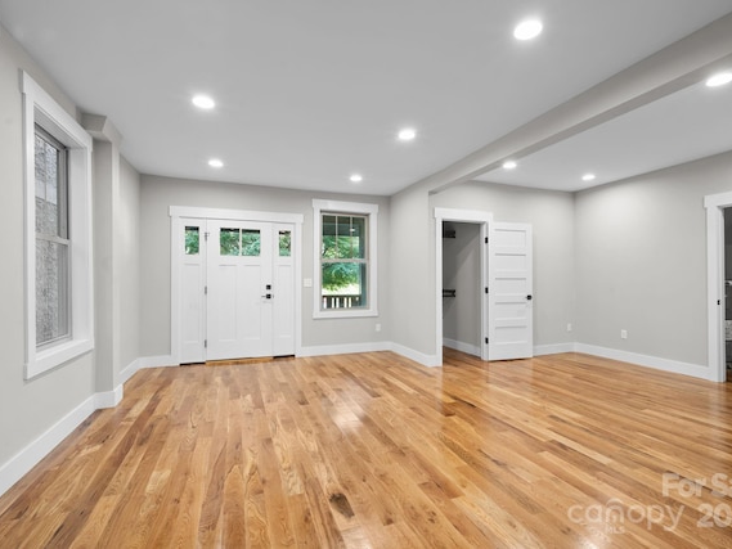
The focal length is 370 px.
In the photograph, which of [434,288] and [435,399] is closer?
[435,399]

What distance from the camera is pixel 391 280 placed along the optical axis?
6.23 meters

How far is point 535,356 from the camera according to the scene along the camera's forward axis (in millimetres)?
5713

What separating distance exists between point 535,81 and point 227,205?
4365 mm

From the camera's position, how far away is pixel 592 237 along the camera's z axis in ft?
19.0

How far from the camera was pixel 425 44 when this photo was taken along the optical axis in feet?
7.40

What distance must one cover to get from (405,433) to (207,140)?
11.1 feet

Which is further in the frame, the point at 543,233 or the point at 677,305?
the point at 543,233

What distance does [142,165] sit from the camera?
189 inches

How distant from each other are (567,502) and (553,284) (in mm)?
4632

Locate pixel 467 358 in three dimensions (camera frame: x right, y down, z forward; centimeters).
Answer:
(158, 129, 570)

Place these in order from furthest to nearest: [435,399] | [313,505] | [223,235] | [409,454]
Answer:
[223,235]
[435,399]
[409,454]
[313,505]

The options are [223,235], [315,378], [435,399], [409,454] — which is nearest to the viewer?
[409,454]

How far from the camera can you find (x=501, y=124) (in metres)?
3.33

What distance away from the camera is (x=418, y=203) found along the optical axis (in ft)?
17.6

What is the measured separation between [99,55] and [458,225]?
527cm

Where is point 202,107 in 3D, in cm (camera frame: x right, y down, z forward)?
(-134, -138, 315)

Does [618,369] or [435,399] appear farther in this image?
[618,369]

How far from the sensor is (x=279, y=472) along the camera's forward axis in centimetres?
234

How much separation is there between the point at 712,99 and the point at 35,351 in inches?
209

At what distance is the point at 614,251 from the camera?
543 centimetres

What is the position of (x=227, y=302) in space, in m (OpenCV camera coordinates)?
(-2.00, 0.41, 5.52)

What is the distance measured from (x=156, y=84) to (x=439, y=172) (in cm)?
321
